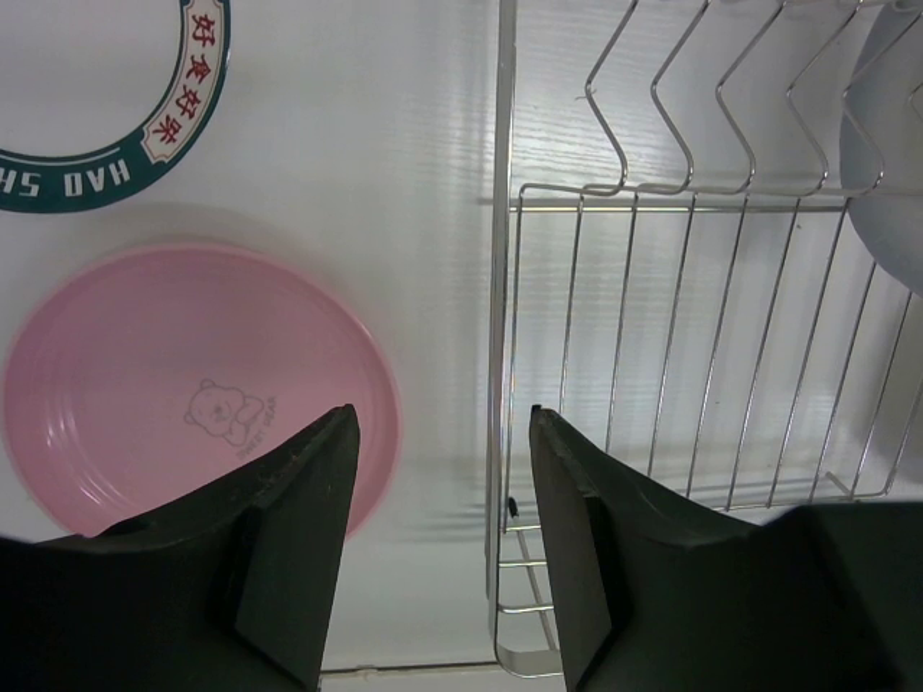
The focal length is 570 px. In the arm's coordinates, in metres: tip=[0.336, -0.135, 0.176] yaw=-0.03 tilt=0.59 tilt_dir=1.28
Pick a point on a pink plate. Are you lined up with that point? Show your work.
Pink plate: at (188, 389)
Going straight down, the gripper lands at: (402, 291)
Offset right in the image ≈ -0.119 m
Offset up in the image ≈ -0.050 m
Image right, in the arm's axes = (cos(yaw), sin(yaw)) = (cos(-0.03), sin(-0.03)) = (1.000, -0.030)
Image up, in the arm's axes = (-sin(yaw), cos(yaw)) = (0.030, 1.000)
Move = offset right × image right + offset up × image up = -0.119 × (1.000, -0.030) + (-0.050) × (0.030, 1.000) = (-0.120, -0.046) m
Goal = tip + move = (0.336, -0.135) + (-0.120, -0.046) = (0.216, -0.181) m
Length of the move = √((-0.120)² + (-0.046)²) = 0.129 m
Lined up (within 0.02 m)? 0.129 ≥ 0.02, so no
